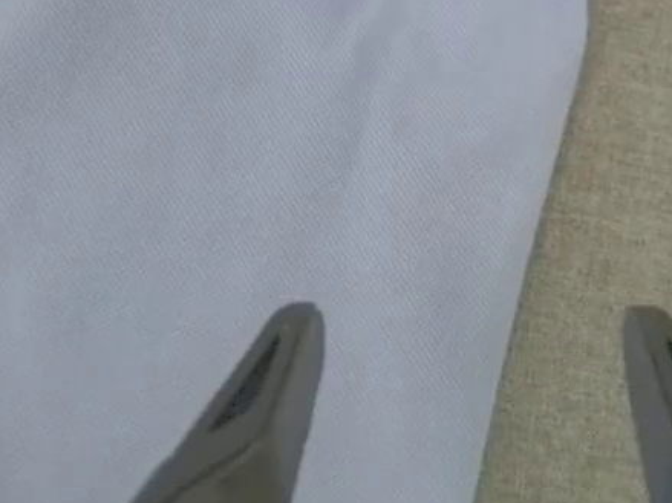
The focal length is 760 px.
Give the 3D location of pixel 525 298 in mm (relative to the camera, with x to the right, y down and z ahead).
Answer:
(42, 11, 164)

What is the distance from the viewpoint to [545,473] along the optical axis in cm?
16.0

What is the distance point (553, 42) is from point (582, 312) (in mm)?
62

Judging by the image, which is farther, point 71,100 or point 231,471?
point 71,100

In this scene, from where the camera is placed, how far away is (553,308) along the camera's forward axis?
0.537ft

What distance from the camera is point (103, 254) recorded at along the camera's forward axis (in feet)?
0.53

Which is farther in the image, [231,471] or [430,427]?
[430,427]

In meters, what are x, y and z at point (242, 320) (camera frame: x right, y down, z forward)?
(-0.018, 0.014, 0.160)

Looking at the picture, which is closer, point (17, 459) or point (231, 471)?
point (231, 471)

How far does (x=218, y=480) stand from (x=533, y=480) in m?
0.10

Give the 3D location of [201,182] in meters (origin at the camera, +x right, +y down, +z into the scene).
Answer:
(-0.027, -0.014, 0.164)

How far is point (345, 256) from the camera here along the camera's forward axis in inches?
6.38

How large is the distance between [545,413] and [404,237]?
0.05m

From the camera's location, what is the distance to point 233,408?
0.09 m

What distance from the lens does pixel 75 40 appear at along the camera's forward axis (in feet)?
0.55

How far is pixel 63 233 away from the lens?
16.3 cm

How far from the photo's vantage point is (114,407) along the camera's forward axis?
15.9 centimetres

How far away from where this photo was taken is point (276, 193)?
0.536 feet

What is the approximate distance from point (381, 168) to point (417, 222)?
0.045 ft

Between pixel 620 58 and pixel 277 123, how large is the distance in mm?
81

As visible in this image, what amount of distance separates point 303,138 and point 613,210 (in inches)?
2.81
